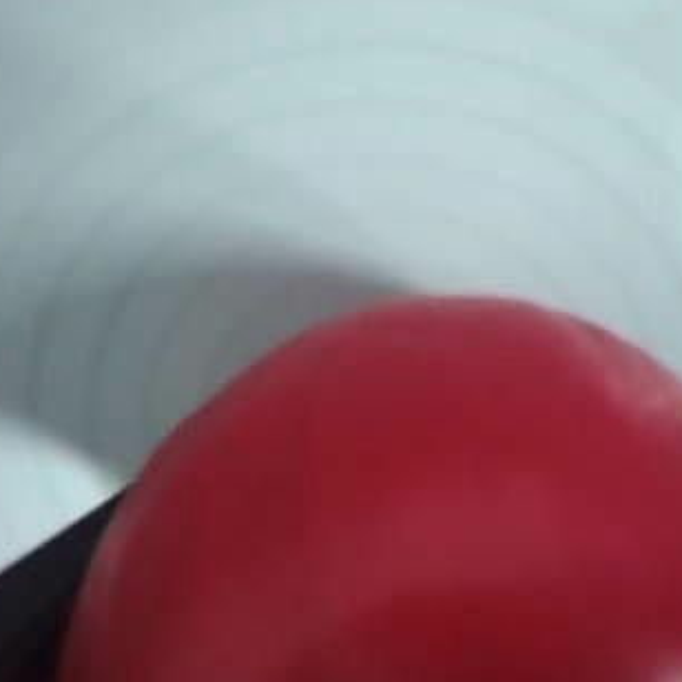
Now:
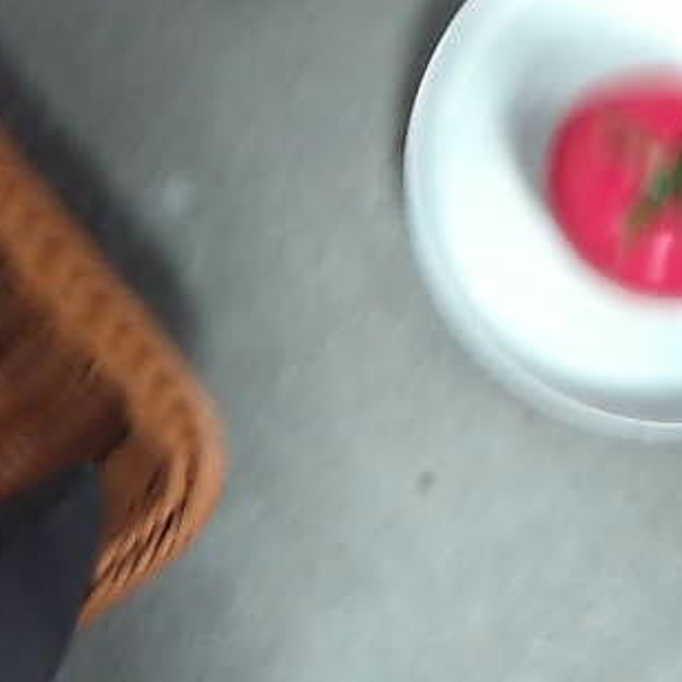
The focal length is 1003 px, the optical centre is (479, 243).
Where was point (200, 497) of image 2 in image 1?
out of view
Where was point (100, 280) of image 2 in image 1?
out of view
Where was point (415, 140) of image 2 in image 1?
out of view
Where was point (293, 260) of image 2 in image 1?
out of view
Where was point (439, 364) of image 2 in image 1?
out of view
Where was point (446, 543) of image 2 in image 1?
out of view
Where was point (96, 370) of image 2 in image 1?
out of view
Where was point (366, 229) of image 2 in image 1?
out of view
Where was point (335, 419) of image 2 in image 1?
out of view
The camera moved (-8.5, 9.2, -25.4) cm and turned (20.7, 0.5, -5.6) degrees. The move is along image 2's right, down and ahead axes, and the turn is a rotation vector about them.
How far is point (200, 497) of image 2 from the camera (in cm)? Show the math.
Same point in image 1: out of view, so can't triangulate
Estimated depth ≈ 29.9 cm
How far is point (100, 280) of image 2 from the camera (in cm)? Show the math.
Same point in image 1: out of view, so can't triangulate
Estimated depth ≈ 29.8 cm
